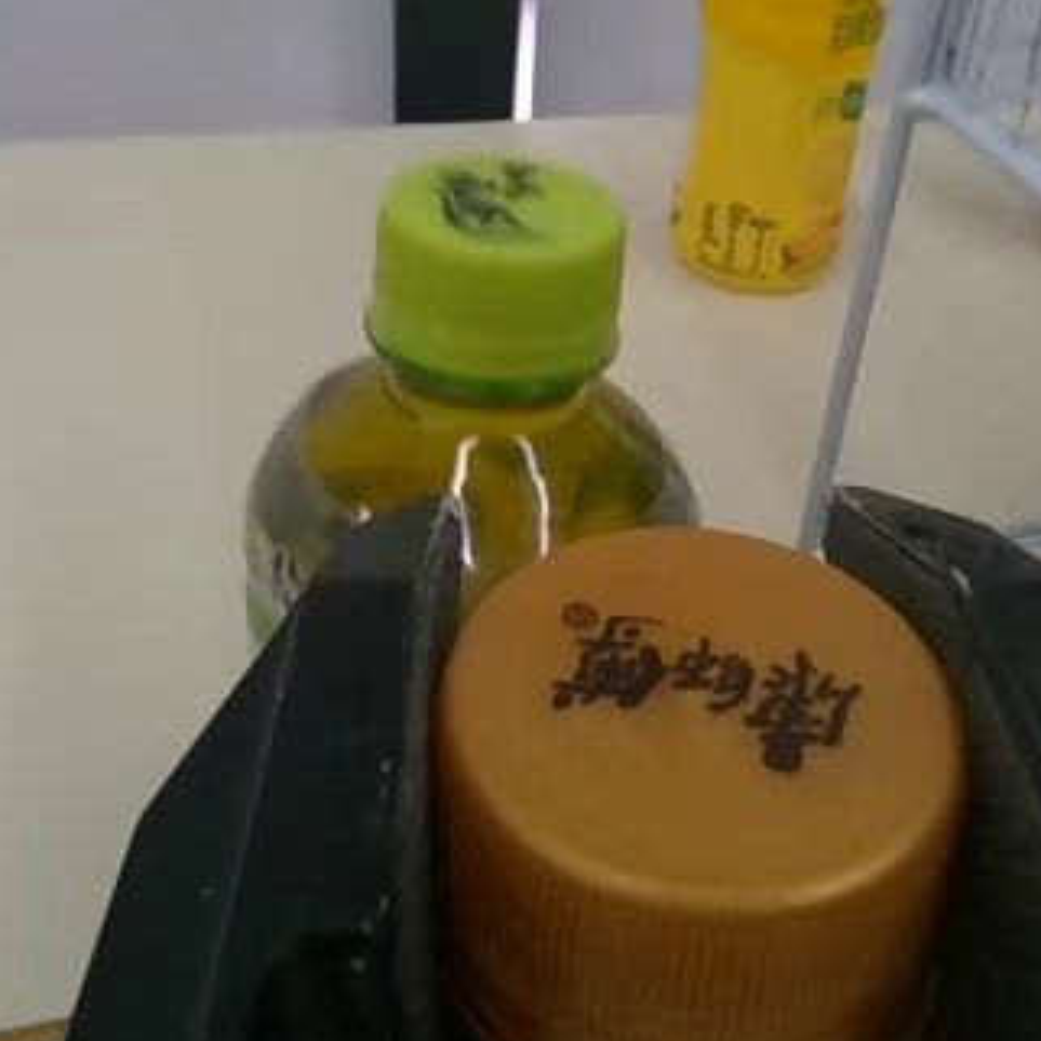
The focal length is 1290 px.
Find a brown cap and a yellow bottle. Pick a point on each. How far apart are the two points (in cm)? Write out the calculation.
Brown cap: at (695, 815), depth ≈ 6.5 cm
Yellow bottle: at (789, 56), depth ≈ 41.6 cm
Offset in the image plane ≈ 15.5 cm
Depth offset = 41.6 − 6.5 = 35.1 cm
Total distance = √(offset in the image plane² + depth offset²) = √(15.5² + 35.1²) = 38.4 cm
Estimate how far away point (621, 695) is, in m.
0.07
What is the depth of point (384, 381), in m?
0.15
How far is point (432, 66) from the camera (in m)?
0.71
